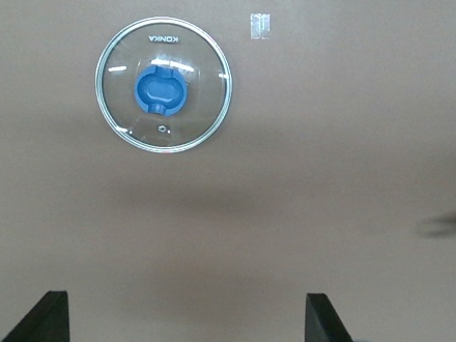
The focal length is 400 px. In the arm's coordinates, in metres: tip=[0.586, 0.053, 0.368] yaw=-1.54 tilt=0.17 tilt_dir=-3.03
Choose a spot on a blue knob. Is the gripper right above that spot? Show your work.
Blue knob: at (162, 91)
Going straight down, the gripper lands at: (201, 122)
Gap right in the picture ~ -0.045 m
Gap up in the picture ~ 0.047 m
Picture right, in the arm's axes = (cos(yaw), sin(yaw)) = (cos(-1.54), sin(-1.54)) = (0.031, -1.000)
Picture up, in the arm's axes = (-sin(yaw), cos(yaw)) = (1.000, 0.031)
Move = gap right * picture right + gap up * picture up = -0.045 * (0.031, -1.000) + 0.047 * (1.000, 0.031) = (0.046, 0.046) m
Target = tip + move = (0.586, 0.053) + (0.046, 0.046) = (0.632, 0.099) m
Distance to move = sqrt(0.046**2 + 0.046**2) = 0.065 m
Lined up (within 0.02 m)? 0.065 >= 0.02, so no
